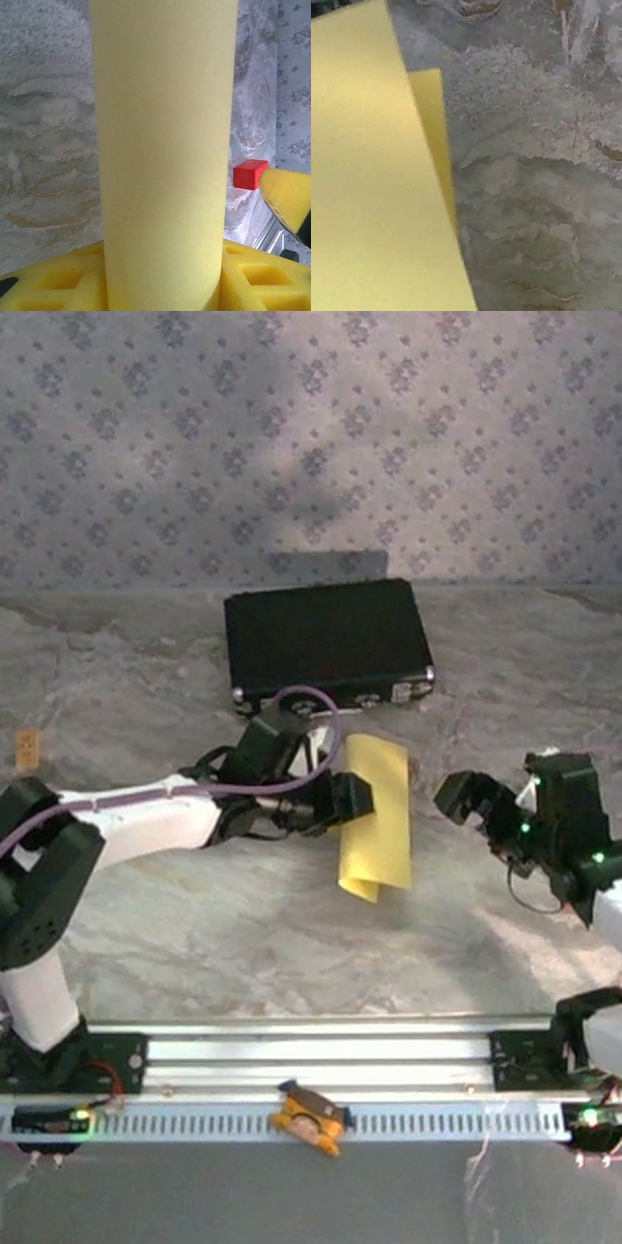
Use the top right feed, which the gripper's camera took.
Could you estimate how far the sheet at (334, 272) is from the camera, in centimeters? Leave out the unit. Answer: 17.8
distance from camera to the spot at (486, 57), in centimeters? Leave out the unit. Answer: 25.5
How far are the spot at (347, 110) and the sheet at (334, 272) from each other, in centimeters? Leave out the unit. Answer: 5.3
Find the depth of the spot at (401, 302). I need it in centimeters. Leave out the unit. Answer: 17.1
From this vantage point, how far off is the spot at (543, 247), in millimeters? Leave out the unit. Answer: 226
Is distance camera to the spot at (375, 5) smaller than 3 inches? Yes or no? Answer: no
